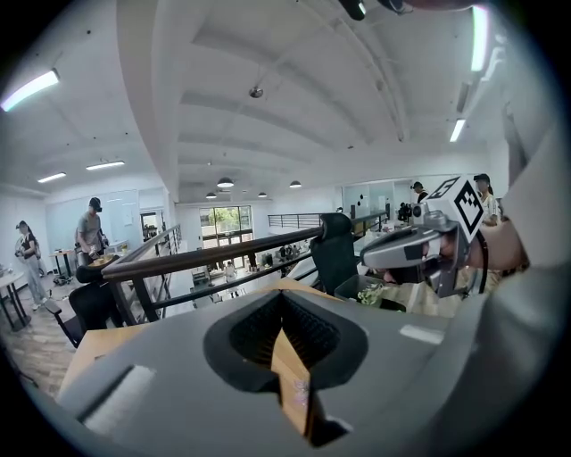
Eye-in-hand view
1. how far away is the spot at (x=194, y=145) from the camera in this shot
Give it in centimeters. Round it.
351 cm
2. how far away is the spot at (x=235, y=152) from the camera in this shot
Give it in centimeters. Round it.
451 cm
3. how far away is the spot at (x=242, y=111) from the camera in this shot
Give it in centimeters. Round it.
262 cm
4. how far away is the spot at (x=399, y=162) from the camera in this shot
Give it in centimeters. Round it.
360 cm
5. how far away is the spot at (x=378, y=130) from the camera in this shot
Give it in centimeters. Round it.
326 cm
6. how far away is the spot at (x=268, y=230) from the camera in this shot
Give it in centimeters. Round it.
784 cm
